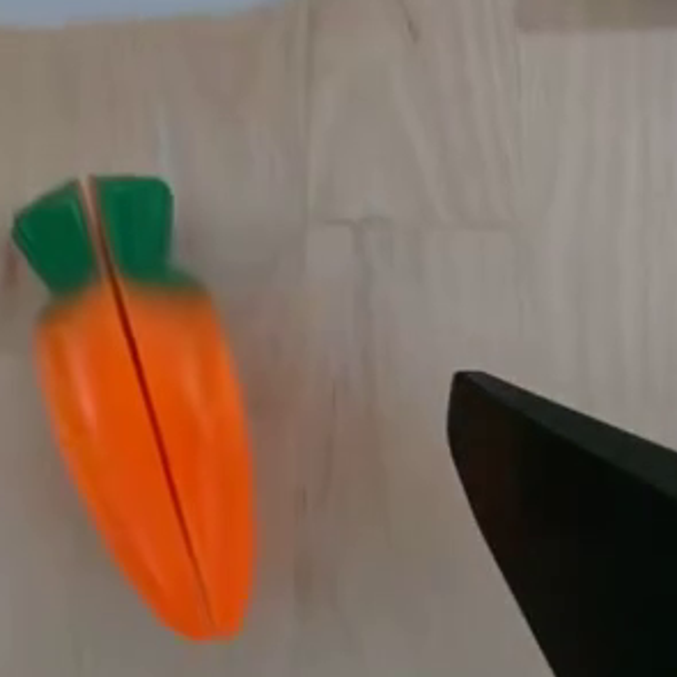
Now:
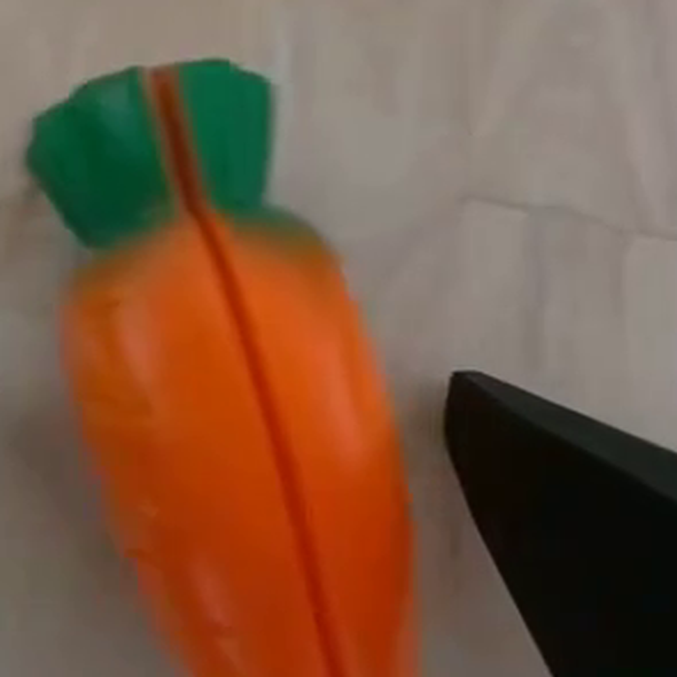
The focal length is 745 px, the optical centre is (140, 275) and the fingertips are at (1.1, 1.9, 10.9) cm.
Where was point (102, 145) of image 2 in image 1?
[54, 238]
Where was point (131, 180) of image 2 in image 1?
[74, 258]
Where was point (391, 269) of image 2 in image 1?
[262, 281]
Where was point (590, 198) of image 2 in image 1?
[394, 207]
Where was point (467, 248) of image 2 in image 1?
[312, 258]
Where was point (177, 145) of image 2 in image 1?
[100, 235]
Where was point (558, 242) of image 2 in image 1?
[376, 243]
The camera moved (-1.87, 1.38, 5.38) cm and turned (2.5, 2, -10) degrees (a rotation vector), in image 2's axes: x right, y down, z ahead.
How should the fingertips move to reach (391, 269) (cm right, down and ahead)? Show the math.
In image 1: (262, 281)
Lens distortion: small
With the camera's turn undone = (262, 281) rotated by (-2.5, -2, 10) degrees = (230, 332)
Disparity in x = 230 - 391 = -161 px
Pixels from centre = 230 - 140 = 90 px
Depth = (focal length · move right - pixels from centre · move ahead) / disparity = (745 · (-1.87) - 90 · 5.38) / (-161) = (-1393.15 - 484.2) / (-161) = -1877.35 / (-161) = 11.7 cm
Right of the camera = (x - centre x) · depth / focal length = (391 - 140) · 11.7 / 745 = 3.9 cm
Down from the camera = (y - centre y) · depth / focal length = (269 - 275) · 11.7 / 745 = -0.1 cm
Offset = (right, down, depth) - fingertips = (3.9, -0.1, 11.7) - (1.1, 1.9, 10.9) = (2.8, -2.0, 0.8) cm
Between the fingers? maybe
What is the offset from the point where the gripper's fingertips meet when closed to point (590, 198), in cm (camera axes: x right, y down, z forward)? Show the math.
In image 1: (394, 207)
Lens distortion: small
With the camera's turn undone = (394, 207) rotated by (-2.5, -2, 10) degrees = (370, 282)
Disparity in x = 370 - 590 = -220 px
Pixels from centre = 370 - 140 = 230 px
Depth = (focal length · move right - pixels from centre · move ahead) / disparity = (745 · (-1.87) - 230 · 5.38) / (-220) = (-1393.15 - 1237.4) / (-220) = -2630.55 / (-220) = 12.0 cm
Right of the camera = (x - centre x) · depth / focal length = (590 - 140) · 12.0 / 745 = 7.2 cm
Down from the camera = (y - centre y) · depth / focal length = (198 - 275) · 12.0 / 745 = -1.2 cm
Offset = (right, down, depth) - fingertips = (7.2, -1.2, 12.0) - (1.1, 1.9, 10.9) = (6.1, -3.1, 1.1) cm
Between the fingers? no
